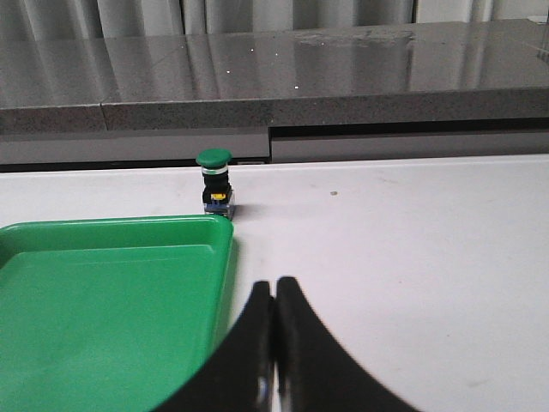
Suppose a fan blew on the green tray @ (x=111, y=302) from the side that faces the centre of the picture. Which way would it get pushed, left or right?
Left

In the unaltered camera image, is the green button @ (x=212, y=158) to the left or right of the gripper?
Left

